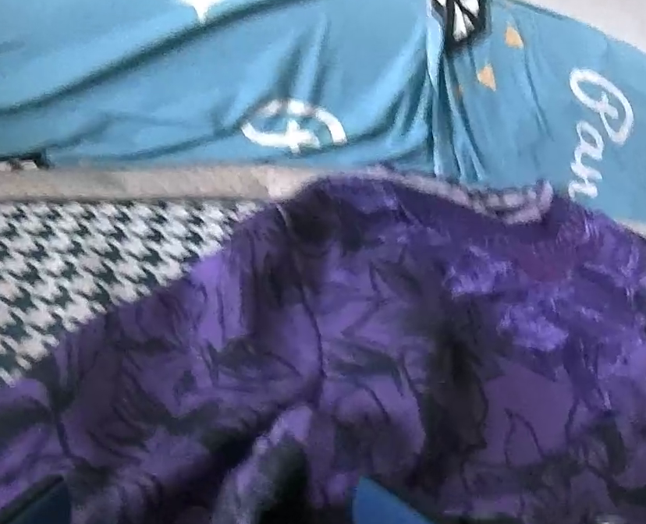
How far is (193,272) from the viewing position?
0.324 metres

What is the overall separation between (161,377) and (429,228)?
0.730 feet

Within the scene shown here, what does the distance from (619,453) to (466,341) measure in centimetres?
11.2

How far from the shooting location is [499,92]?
18.37 inches

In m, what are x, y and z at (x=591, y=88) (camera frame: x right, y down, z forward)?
(0.248, -0.164, 0.485)

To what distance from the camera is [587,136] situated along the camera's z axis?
499mm

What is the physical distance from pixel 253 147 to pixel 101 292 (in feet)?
0.581

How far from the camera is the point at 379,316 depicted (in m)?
0.310

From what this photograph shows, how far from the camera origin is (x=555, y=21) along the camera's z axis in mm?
476

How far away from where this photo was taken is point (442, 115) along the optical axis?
0.460 metres

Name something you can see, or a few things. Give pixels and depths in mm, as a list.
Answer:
- purple garment (481, 359): 325 mm

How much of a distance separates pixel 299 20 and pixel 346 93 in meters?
0.065

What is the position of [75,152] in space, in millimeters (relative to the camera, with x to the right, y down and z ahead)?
(-178, -86, 406)

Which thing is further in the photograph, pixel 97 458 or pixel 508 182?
pixel 508 182

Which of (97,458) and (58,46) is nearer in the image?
(97,458)

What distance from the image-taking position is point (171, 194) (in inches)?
16.00

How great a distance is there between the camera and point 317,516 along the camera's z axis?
212mm

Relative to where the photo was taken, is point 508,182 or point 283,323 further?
point 508,182
